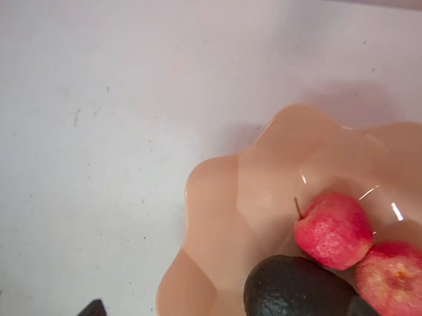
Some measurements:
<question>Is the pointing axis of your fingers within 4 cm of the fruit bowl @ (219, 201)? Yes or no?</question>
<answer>No.</answer>
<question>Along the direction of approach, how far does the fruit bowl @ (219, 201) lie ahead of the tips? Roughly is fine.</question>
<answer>About 14 cm.</answer>
